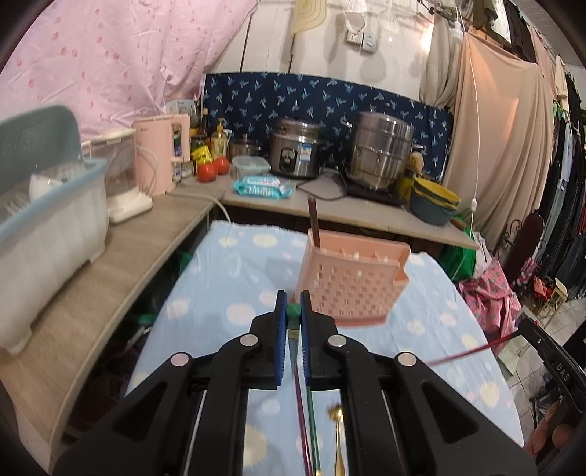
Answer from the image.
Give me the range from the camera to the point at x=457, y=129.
0.899 m
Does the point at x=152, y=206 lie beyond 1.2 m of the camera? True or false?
false
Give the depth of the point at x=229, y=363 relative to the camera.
0.060 m
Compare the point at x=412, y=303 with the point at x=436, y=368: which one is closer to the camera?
the point at x=436, y=368
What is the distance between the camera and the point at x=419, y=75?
0.967 m
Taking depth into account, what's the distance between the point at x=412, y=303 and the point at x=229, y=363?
0.498 m
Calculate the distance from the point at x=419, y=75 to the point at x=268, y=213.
1.298 m
